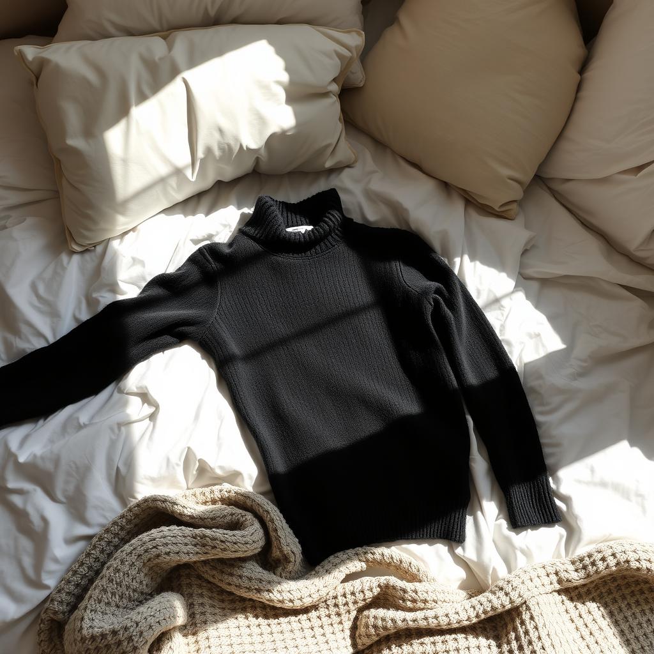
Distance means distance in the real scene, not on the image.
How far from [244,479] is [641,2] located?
1.27m

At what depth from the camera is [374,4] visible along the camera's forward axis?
1.72 metres

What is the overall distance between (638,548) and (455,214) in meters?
0.78

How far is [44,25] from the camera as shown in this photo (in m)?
1.64

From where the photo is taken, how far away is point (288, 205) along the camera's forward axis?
1.47 metres

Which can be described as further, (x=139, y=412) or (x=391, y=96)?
(x=391, y=96)

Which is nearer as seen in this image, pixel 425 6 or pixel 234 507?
pixel 234 507

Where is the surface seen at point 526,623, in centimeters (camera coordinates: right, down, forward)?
(35, 52, 112)

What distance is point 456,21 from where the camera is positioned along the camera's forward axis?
1462 millimetres

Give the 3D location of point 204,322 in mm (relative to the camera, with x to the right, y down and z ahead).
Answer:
(-261, -9, 1361)

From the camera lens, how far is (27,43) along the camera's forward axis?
1.56m

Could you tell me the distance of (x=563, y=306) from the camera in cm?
139

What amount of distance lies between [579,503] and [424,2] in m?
1.18

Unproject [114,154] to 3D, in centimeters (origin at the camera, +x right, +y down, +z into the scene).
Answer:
(-44, -36, 132)

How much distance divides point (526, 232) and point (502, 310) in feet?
0.63

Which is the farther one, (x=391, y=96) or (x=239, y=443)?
(x=391, y=96)

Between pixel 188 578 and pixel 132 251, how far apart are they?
69 cm

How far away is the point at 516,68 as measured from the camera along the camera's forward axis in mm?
1433

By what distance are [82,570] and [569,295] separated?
1125 millimetres

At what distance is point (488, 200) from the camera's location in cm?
146

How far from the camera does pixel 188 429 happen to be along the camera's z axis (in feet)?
4.12
